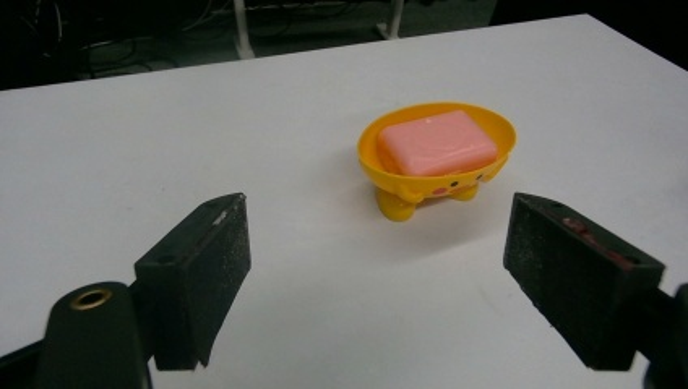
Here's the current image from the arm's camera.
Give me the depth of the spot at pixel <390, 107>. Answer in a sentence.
The range from the camera to the spot at pixel <390, 107> is 364 mm.
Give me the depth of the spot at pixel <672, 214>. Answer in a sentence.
The range from the camera to the spot at pixel <672, 214> is 306 mm.
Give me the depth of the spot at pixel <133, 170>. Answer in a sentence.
The range from the camera to the spot at pixel <133, 170> is 282 mm.
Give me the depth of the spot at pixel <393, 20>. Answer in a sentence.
The range from the camera to the spot at pixel <393, 20> is 1804 mm.
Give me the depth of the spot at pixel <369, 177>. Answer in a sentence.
The range from the camera to the spot at pixel <369, 177> is 246 mm.
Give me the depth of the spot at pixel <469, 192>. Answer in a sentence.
The range from the camera to the spot at pixel <469, 192> is 285 mm.
